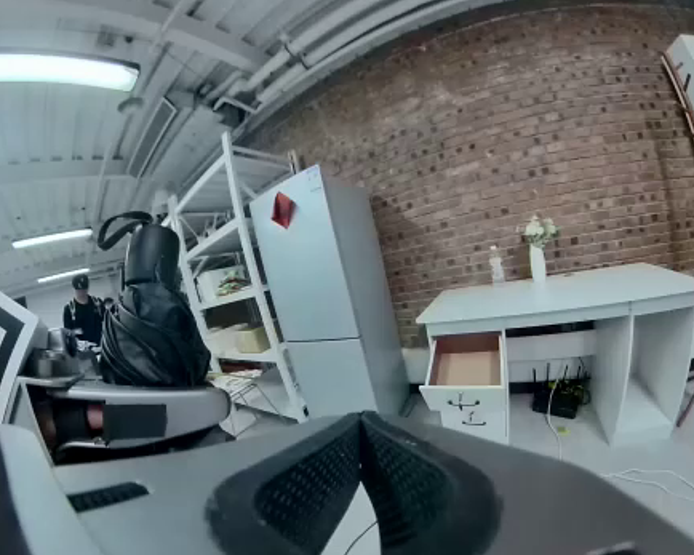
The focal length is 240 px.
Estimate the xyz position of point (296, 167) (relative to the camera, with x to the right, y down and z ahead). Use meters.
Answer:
(-0.383, -0.828, 1.725)

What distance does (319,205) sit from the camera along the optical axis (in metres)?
1.067

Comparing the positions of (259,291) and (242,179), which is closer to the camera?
(259,291)

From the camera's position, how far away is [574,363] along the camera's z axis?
3.211 ft

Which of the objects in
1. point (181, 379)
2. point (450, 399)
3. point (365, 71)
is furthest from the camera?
point (365, 71)

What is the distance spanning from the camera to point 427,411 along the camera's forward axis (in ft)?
4.372

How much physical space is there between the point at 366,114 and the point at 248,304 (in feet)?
6.235

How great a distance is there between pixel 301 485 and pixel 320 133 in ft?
6.443

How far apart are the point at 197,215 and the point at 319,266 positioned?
54.93 inches

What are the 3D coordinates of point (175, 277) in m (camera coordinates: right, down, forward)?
(-0.125, -0.001, 0.157)

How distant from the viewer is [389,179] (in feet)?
4.824

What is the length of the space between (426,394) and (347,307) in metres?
0.502

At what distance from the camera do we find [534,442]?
81.1 centimetres

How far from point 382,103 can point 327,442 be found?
1802 millimetres

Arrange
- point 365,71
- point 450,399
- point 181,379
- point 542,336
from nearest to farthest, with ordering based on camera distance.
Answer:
point 181,379 < point 450,399 < point 542,336 < point 365,71

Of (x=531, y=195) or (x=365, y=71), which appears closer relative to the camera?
(x=531, y=195)

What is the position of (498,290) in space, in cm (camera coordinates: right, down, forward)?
(76.1, 6.0, 108.3)

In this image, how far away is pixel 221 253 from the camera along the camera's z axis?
6.394 ft

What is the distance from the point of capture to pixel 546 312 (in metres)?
0.653

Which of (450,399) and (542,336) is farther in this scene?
(542,336)

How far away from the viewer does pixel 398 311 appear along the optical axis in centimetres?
159.3

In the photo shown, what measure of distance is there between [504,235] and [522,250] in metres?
0.129

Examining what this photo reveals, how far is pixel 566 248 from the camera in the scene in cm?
101.5
